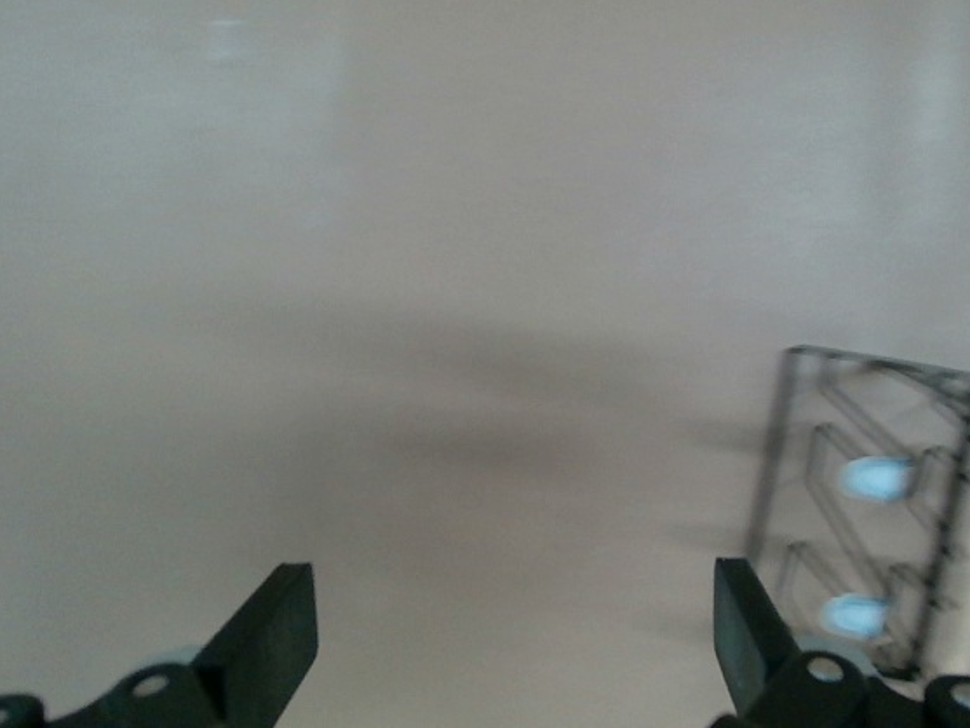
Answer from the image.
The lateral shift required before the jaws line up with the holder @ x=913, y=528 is 262 mm right.
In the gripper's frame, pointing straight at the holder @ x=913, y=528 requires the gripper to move down.
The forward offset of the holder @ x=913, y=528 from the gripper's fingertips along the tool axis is 307 mm.
